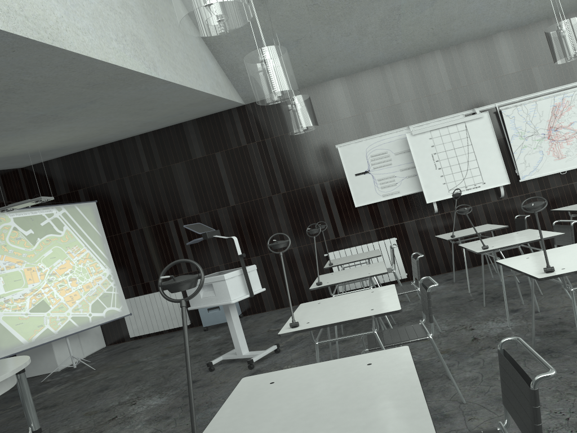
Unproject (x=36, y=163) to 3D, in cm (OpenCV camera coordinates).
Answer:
(-427, -89, 846)

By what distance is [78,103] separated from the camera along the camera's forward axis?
4372 mm

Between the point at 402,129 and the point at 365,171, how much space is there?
0.82m

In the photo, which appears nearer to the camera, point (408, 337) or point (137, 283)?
point (408, 337)

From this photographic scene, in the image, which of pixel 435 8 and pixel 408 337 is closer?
pixel 408 337

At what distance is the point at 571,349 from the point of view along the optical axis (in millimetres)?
3303

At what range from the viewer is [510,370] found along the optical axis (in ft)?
4.99

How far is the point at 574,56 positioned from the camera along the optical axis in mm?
5236

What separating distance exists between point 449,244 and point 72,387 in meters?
5.42

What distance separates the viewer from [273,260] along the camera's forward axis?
787 cm

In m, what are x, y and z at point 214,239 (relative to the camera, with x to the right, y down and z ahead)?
(-1.18, 0.37, 8.01)

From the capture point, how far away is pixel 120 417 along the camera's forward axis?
13.9 feet

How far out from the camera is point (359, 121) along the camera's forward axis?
25.1ft

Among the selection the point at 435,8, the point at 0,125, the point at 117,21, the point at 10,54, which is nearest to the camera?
the point at 10,54

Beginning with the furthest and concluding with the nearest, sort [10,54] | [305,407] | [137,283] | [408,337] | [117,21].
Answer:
[137,283]
[117,21]
[408,337]
[10,54]
[305,407]

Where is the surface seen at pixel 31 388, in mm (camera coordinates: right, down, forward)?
(-3277, 2191, 6380)

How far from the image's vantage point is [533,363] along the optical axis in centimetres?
323

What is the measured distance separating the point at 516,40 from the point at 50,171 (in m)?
7.65

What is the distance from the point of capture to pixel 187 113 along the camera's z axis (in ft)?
23.2

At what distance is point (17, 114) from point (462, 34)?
5965mm

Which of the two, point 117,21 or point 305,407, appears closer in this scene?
point 305,407

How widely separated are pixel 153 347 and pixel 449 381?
503cm

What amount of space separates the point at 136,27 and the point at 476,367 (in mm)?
3649
